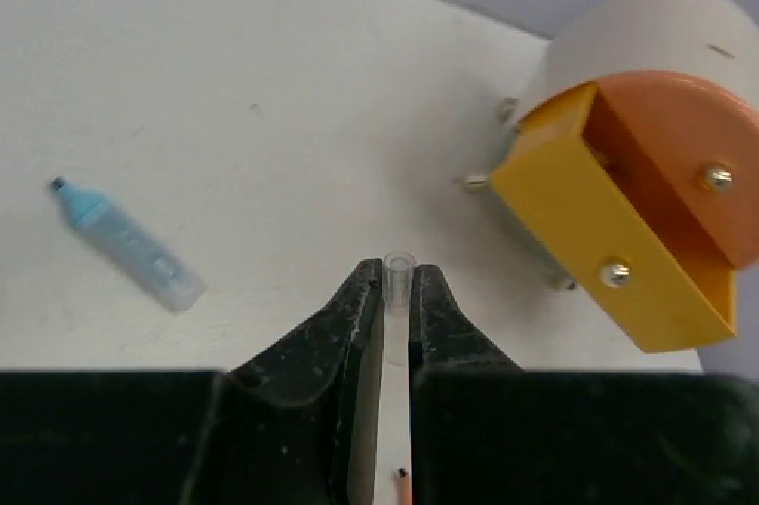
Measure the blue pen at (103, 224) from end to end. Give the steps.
Actual size ~ 10.3 cm
Endpoints: (53, 182), (194, 301)
Size in pixels = sqrt((194 - 53)**2 + (301 - 182)**2) = 185 px
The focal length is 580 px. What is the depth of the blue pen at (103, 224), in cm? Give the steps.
Depth = focal length * actual size / size in pixels = 580 * 10.3 / 185 = 32.3 cm
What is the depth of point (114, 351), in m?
0.321
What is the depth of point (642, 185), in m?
0.543
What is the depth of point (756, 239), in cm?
46.6
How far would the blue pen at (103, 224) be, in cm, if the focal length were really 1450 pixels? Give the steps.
Depth = focal length * actual size / size in pixels = 1450 * 10.3 / 185 = 80.7 cm
